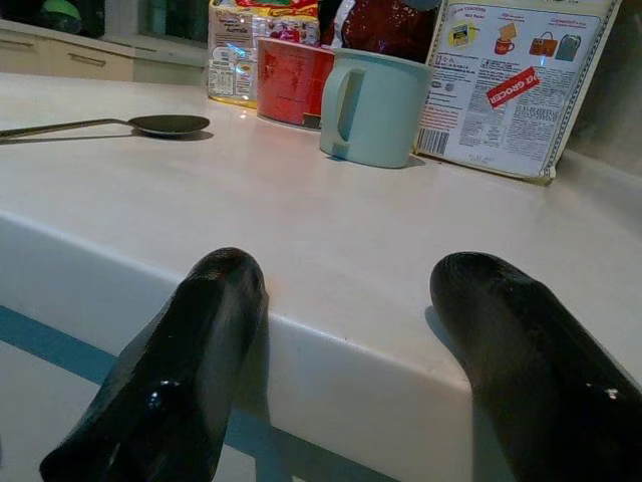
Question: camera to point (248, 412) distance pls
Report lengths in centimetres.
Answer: 10.9 cm

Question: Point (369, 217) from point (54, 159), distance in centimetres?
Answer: 14.9 cm

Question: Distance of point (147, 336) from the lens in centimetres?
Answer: 6.6 cm

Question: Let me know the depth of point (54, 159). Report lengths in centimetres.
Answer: 18.4 cm

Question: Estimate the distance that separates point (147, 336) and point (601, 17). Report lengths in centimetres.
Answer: 43.0 cm

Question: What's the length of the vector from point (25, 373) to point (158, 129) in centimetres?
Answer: 16.6 cm

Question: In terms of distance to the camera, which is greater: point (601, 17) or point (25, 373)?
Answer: point (601, 17)

